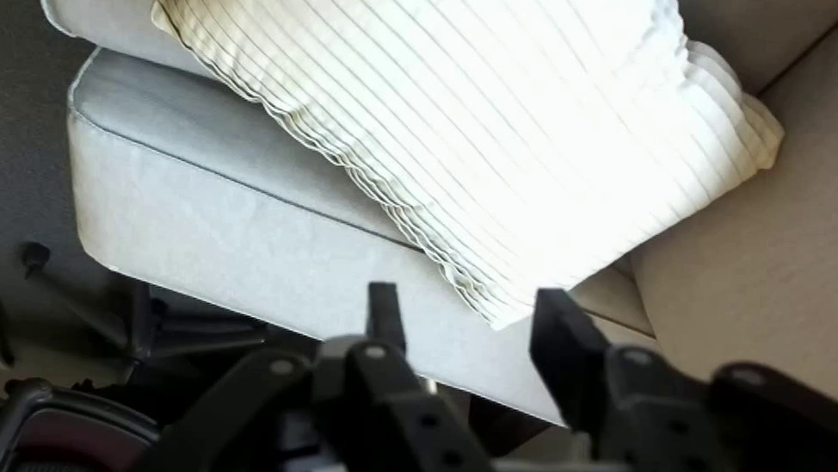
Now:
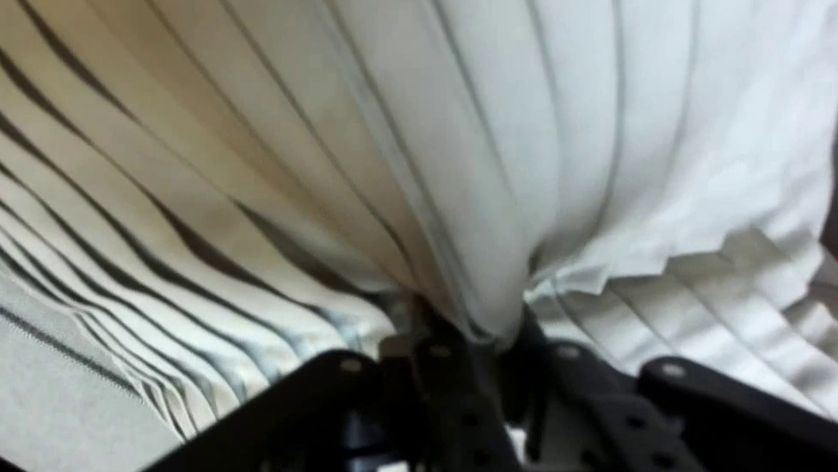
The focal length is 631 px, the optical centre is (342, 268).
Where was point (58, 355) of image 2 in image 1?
[296, 210]
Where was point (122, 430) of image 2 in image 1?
[332, 252]
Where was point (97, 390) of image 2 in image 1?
[318, 227]
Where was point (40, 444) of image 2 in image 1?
[281, 282]
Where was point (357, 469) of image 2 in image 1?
on the gripper
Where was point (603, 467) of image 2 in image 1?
on the gripper
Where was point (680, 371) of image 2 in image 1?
on the gripper
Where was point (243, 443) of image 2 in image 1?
on the gripper
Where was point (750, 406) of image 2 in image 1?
on the gripper
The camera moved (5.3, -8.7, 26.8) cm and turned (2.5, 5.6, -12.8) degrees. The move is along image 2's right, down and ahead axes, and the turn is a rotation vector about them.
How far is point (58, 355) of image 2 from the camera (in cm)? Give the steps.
In image 1: (296, 210)
Lens distortion: small
Without the rotation = (296, 210) rotated by (-2.5, -5.6, 12.8) degrees = (245, 221)
Disparity in x = 245 - 58 = 187 px
Pixels from centre = 245 - 342 = -97 px
Depth = (focal length · move right - pixels from centre · move ahead) / disparity = (631 · 5.3 - (-97) · 26.8) / 187 = (3344.3 - (-2599.6)) / 187 = 5943.9 / 187 = 31.8 cm
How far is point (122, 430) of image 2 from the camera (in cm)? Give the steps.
In image 1: (332, 252)
Lens distortion: small
Without the rotation = (332, 252) rotated by (-2.5, -5.6, 12.8) degrees = (271, 271)
Disparity in y = 271 - 430 = -159 px
Pixels from centre = 271 - 268 = 3 px
Depth = (focal length · move down - pixels from centre · move ahead) / disparity = (631 · (-8.7) - 3 · 26.8) / (-159) = (-5489.7 - 80.4) / (-159) = -5570.1 / (-159) = 35.0 cm
